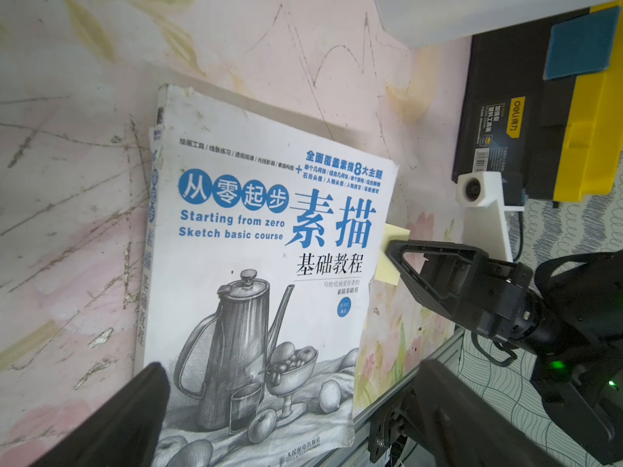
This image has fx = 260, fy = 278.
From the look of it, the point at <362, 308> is 262 millimetres from the camera.
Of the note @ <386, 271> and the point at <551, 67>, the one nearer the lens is the note @ <386, 271>.
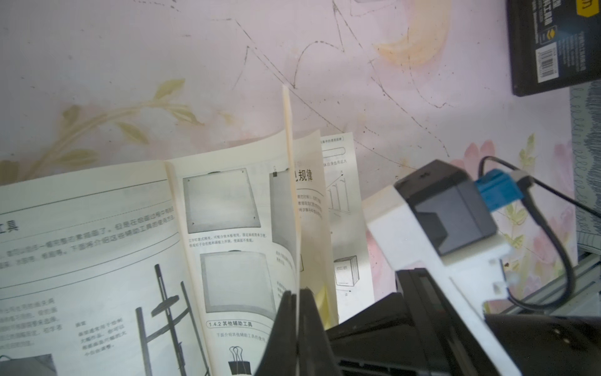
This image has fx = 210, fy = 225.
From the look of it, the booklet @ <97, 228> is 138 millimetres from the camera.
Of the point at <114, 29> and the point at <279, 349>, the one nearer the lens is the point at <279, 349>.
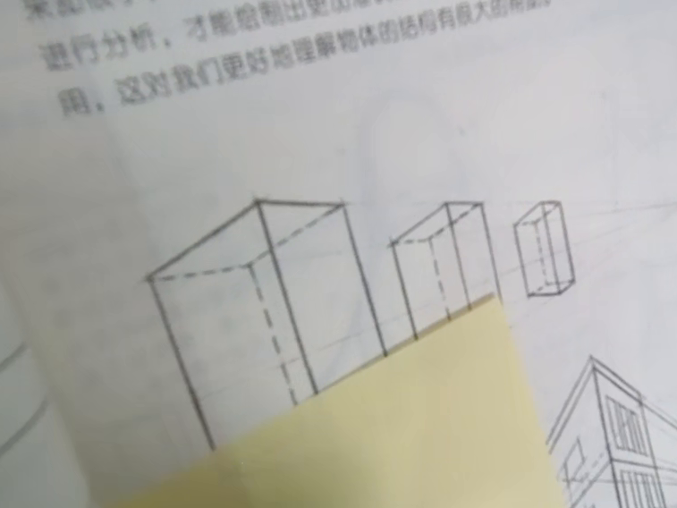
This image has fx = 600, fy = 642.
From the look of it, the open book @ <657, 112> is 129 millimetres from the camera.
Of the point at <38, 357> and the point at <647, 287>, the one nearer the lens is the point at <38, 357>.
